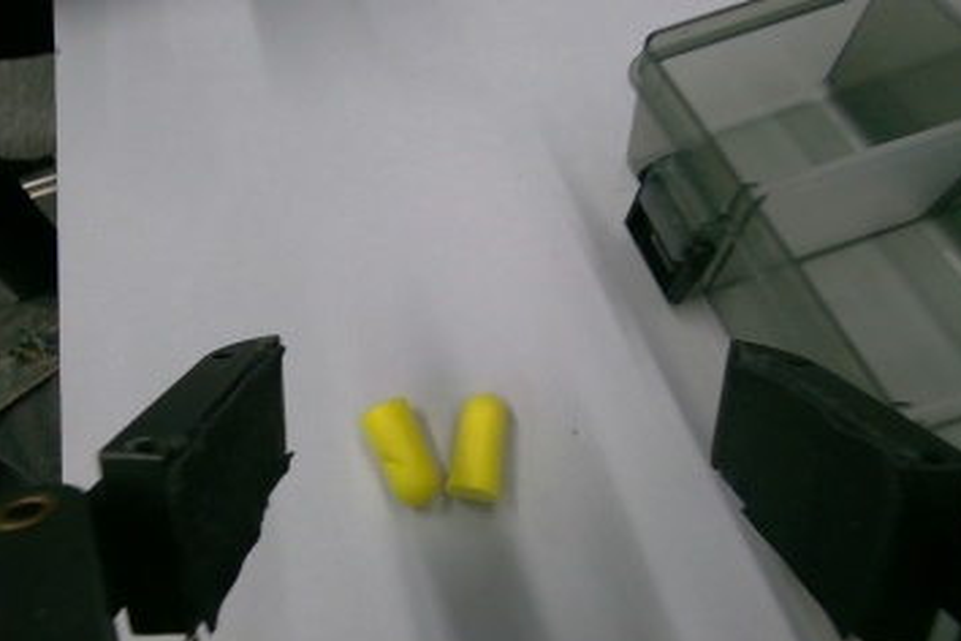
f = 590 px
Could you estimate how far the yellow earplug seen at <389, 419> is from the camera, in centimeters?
14.0 cm
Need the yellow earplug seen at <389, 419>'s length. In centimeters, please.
2.5 cm
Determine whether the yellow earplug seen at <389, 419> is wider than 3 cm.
no
